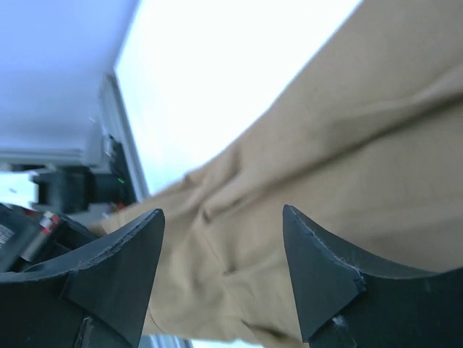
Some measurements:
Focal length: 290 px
**Question:** Find: distance between gripper tips and the fabric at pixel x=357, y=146. (Unit: m)
**Answer:** Around 0.120 m to the fabric.

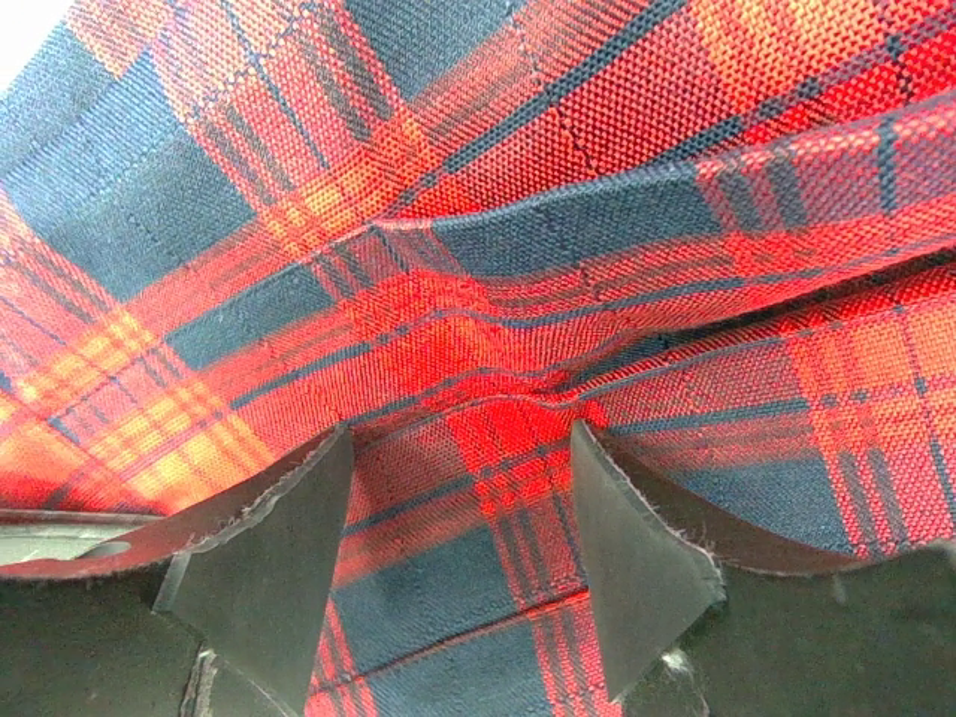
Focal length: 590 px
**Question:** Find: distance between gripper tips and the plaid cloth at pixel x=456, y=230. (Unit: m)
**Answer:** Around 0.059 m to the plaid cloth.

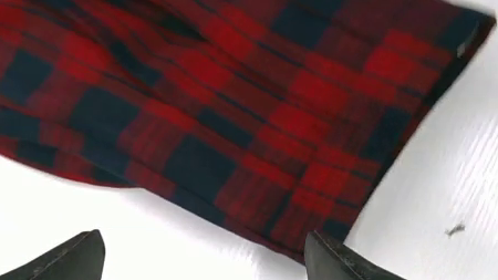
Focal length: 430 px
**Question:** Find: distance between gripper tips and the plaid cloth at pixel x=242, y=70. (Unit: m)
**Answer:** Around 0.185 m to the plaid cloth at pixel x=242, y=70.

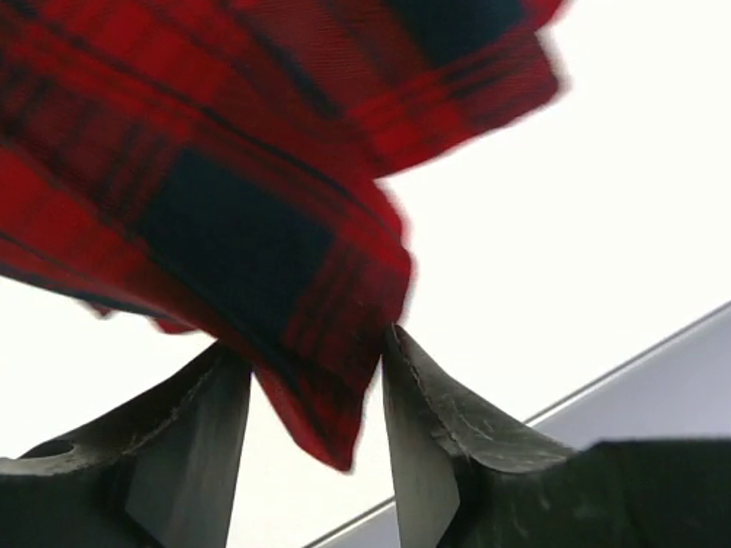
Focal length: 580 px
**Question:** Find: distance between gripper tips and the plaid cloth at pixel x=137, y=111. (Unit: m)
**Answer:** Around 0.075 m to the plaid cloth.

